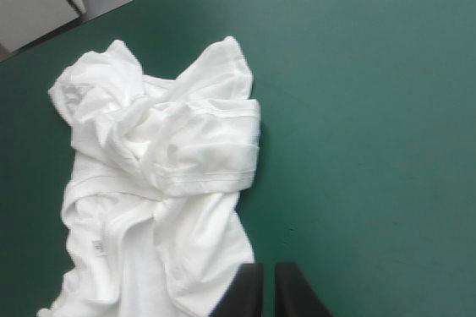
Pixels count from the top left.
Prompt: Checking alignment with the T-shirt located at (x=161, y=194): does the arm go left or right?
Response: left

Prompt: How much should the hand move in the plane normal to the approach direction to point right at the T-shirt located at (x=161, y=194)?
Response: 103 mm to the left, then 85 mm down

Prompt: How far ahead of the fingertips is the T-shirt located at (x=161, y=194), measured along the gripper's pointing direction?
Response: 279 mm

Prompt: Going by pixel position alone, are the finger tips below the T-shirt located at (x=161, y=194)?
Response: yes

